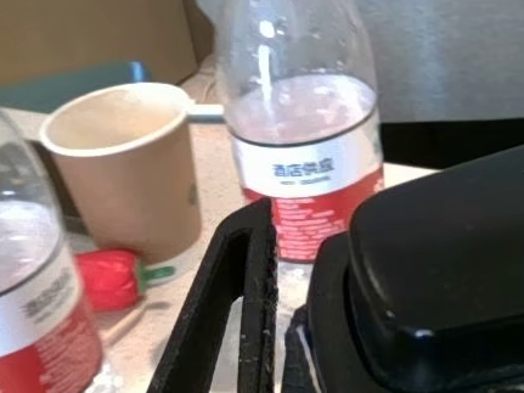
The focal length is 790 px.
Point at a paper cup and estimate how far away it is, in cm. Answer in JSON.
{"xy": [124, 163], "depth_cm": 39.6}
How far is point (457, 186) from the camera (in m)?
0.084
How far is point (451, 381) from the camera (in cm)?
6.9
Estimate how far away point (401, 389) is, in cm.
7.1
